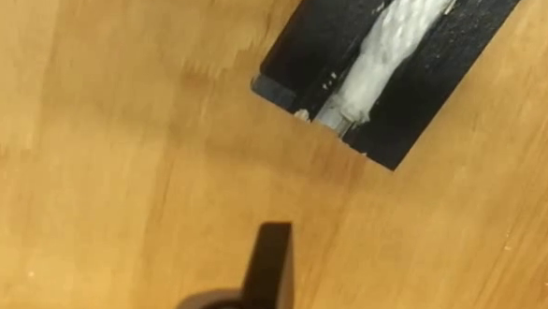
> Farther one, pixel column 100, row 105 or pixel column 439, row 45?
The more distant is pixel column 100, row 105.
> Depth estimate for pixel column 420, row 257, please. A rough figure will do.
364 mm or so.
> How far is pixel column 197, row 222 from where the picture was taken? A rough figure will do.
Approximately 352 mm.
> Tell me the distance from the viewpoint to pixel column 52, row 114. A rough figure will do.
The camera is 328 mm from pixel column 52, row 114.
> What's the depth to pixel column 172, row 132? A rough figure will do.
333 mm, roughly.
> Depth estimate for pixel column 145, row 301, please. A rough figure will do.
The depth is 368 mm.
